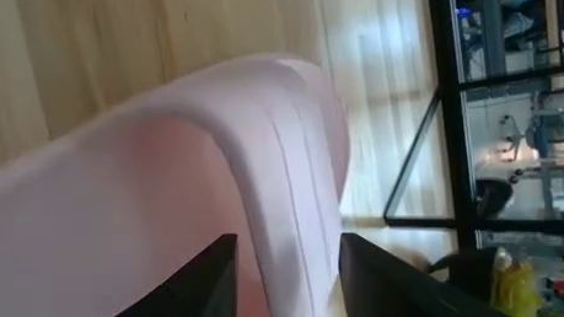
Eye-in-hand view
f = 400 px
Measured point to point, the surface at x=208, y=301 and the surface at x=495, y=46 are 123 in apart.
Measured from the camera, the surface at x=353, y=81 is 11 in away.
Ranking the surface at x=101, y=0 and the surface at x=495, y=46 by depth, the farther comes out as the surface at x=495, y=46.
